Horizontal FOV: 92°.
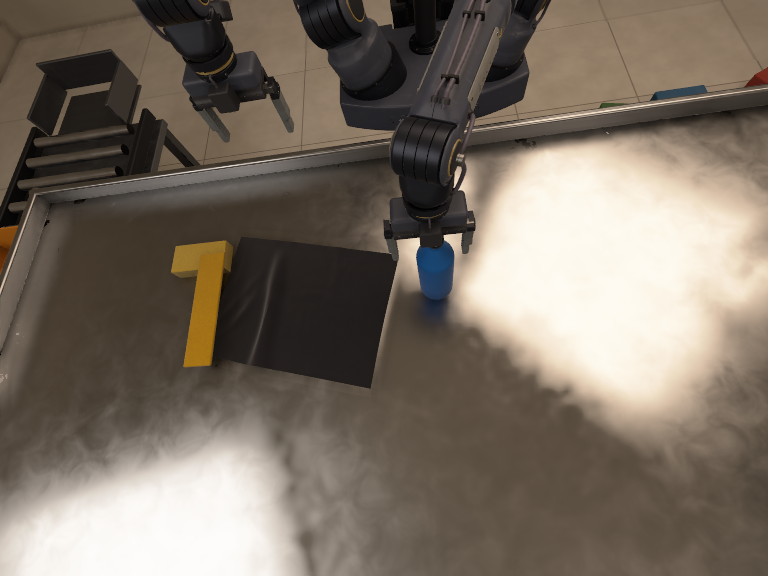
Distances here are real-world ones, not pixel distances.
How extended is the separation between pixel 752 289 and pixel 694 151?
326mm

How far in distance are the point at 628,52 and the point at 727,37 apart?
0.488 meters

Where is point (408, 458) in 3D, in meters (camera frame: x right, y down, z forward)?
(0.045, 0.313, 0.676)

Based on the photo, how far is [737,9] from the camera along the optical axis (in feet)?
6.575

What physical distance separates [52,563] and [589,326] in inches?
44.19

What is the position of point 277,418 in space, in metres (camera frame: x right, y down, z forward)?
(-0.213, 0.261, 0.737)

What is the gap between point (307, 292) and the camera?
2.708 feet

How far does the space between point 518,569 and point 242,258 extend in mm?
818

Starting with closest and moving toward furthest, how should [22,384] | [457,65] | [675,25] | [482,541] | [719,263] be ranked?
[457,65]
[482,541]
[719,263]
[22,384]
[675,25]

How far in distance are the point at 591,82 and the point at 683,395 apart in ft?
6.359

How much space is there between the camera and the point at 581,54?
2052 millimetres

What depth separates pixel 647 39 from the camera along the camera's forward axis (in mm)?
2021

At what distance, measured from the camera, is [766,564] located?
553mm

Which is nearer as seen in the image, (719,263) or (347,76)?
(719,263)

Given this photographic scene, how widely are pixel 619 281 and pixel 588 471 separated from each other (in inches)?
14.30

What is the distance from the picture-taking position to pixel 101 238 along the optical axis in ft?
3.190

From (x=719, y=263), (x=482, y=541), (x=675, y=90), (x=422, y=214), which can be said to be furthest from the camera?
(x=675, y=90)

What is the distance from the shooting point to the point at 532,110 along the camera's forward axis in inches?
77.32

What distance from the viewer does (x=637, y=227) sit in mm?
769

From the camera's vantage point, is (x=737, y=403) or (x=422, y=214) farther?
(x=737, y=403)

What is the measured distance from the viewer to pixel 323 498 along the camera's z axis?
26.51 inches

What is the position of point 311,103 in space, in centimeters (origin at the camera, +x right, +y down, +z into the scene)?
(-43.7, -111.2, 222.3)

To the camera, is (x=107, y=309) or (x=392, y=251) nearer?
(x=392, y=251)
